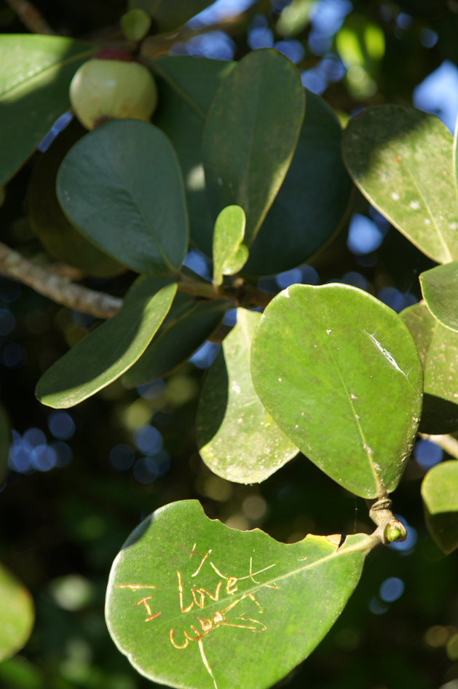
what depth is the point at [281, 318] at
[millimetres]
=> 325 mm
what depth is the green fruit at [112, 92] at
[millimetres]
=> 523 mm
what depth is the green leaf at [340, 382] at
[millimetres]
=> 328 mm
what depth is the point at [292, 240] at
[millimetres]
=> 486 mm
